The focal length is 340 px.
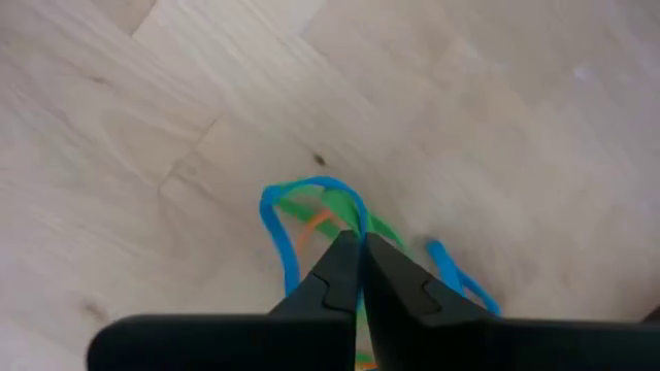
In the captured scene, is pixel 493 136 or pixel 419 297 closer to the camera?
pixel 419 297

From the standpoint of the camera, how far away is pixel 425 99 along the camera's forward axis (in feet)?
0.49

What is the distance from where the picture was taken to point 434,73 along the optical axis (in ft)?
0.48

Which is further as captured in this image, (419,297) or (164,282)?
(164,282)

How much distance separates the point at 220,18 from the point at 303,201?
0.09 m

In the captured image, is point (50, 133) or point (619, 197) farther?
point (619, 197)

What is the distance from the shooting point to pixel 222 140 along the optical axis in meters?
0.15

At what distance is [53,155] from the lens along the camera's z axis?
143 millimetres

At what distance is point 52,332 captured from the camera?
15.9 centimetres

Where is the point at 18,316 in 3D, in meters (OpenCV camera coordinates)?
(-0.148, 0.061, 0.156)

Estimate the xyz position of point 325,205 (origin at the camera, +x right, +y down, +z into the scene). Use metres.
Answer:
(-0.003, 0.009, 0.154)

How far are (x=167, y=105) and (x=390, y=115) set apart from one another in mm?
97

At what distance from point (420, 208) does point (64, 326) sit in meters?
0.18

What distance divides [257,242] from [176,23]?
0.10 metres

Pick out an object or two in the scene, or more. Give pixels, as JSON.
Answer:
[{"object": "blue rubber band", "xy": [283, 242]}]

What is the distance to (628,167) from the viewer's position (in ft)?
0.53

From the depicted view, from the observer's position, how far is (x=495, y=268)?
0.17 meters

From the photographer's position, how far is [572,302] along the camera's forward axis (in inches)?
6.81
